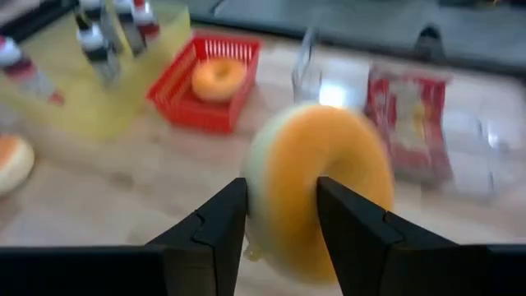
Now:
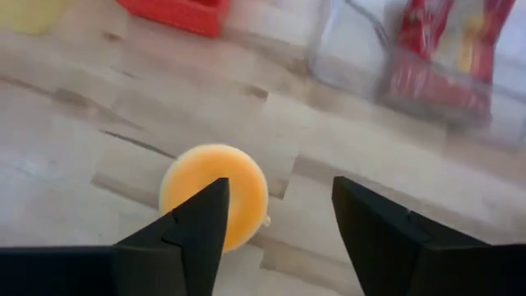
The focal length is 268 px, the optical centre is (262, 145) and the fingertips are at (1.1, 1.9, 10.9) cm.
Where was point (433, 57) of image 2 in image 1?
[392, 137]
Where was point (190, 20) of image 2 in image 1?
[211, 124]
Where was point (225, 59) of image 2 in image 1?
[235, 148]
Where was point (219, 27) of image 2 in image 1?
[231, 127]
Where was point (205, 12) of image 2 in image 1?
[221, 118]
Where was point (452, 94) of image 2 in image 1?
[412, 159]
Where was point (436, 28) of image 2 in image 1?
[390, 117]
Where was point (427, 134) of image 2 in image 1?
[406, 193]
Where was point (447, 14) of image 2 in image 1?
[395, 107]
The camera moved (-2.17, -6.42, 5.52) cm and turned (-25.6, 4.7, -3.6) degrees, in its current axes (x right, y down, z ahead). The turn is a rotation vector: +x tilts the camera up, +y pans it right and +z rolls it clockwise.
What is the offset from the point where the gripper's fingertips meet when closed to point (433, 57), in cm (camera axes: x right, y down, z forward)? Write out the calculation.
In image 1: (392, 137)
Lens distortion: small
Without the rotation = (392, 137) rotated by (25.6, -4.7, 3.6) degrees = (383, 18)
Parallax in x = 383 - 433 = -50 px
Pixels from centre = 383 - 262 = 121 px
Depth = (focal length × move right - pixels from centre × move ahead) / parallax = (268 × (-2.17) - 121 × 5.52) / (-50) = (-581.56 - 667.92) / (-50) = -1249.48 / (-50) = 25.0 cm
Right of the camera ≈ 16.2 cm
Down from the camera ≈ -8.4 cm
Offset = (right, down, depth) - fingertips = (16.2, -8.4, 25.0) - (1.1, 1.9, 10.9) = (15.1, -10.3, 14.1) cm
Between the fingers? no
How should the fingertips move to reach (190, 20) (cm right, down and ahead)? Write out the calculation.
In image 1: (211, 124)
Lens distortion: small
Without the rotation = (211, 124) rotated by (25.6, -4.7, 3.6) degrees = (183, -17)
Parallax in y = -17 - 20 = -37 px
Pixels from centre = -17 - 145 = -162 px
Depth = (focal length × move down - pixels from centre × move ahead) / parallax = (268 × (-6.42) - (-162) × 5.52) / (-37) = (-1720.56 - (-894.24)) / (-37) = -826.32 / (-37) = 22.3 cm
Right of the camera = (x - centre x) × depth / focal length = (190 - 262) × 22.3 / 268 = -6.0 cm
Down from the camera = (y - centre y) × depth / focal length = (20 - 145) × 22.3 / 268 = -10.4 cm
Offset = (right, down, depth) - fingertips = (-6.0, -10.4, 22.3) - (1.1, 1.9, 10.9) = (-7.1, -12.3, 11.4) cm
Between the fingers? no
